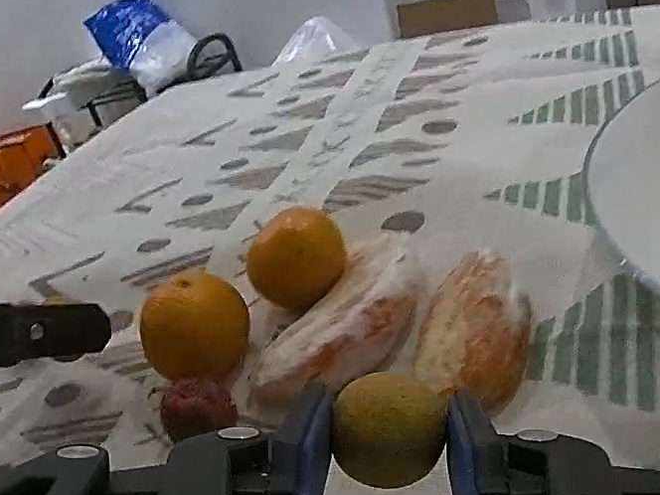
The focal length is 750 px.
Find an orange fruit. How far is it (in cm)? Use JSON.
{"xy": [194, 328], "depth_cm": 24.7}
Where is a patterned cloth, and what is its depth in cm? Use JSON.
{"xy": [453, 139], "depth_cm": 37.1}
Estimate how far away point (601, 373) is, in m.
0.209
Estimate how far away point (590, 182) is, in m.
0.230
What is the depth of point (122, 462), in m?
0.233
